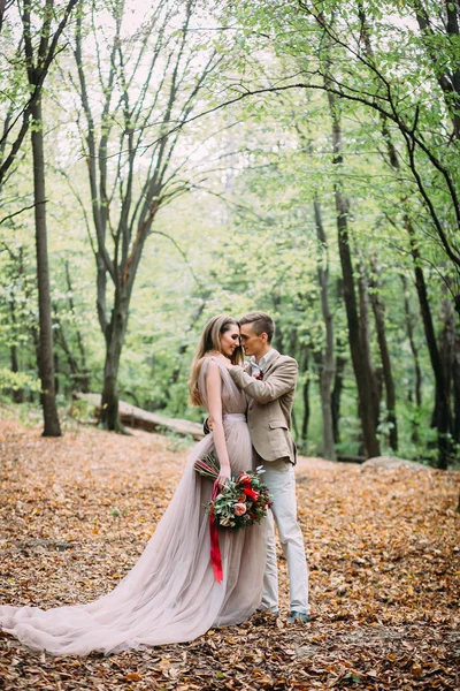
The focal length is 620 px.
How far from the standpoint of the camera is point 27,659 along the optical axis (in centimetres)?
387

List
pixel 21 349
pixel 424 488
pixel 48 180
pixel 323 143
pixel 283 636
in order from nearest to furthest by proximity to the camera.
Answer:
pixel 283 636, pixel 424 488, pixel 323 143, pixel 48 180, pixel 21 349

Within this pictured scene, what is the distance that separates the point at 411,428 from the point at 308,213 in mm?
8639

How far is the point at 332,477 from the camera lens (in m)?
13.1

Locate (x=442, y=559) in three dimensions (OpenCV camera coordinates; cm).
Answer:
(260, 261, 757)

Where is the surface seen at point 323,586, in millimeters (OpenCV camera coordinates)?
(1021, 2625, 6738)

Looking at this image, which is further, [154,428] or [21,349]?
[21,349]

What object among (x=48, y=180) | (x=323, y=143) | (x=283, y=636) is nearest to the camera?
(x=283, y=636)

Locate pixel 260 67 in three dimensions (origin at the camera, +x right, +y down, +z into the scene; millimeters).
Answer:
(370, -3372, 7508)

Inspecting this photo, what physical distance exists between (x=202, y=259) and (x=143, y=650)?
1906 centimetres

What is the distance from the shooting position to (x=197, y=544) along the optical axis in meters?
5.17

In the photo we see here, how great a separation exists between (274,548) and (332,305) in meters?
18.7

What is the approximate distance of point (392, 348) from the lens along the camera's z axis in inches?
1074

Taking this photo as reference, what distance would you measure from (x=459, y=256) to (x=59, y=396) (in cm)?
1279

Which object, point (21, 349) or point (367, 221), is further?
point (21, 349)

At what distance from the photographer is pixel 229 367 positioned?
5246mm

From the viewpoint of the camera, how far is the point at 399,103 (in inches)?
287

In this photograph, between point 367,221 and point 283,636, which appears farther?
point 367,221

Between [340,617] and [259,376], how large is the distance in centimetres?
231

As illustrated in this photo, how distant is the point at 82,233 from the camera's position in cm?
2097

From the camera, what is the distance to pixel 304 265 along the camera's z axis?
65.3ft

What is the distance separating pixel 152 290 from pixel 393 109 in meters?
18.5

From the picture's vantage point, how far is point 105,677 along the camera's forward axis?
12.5 ft
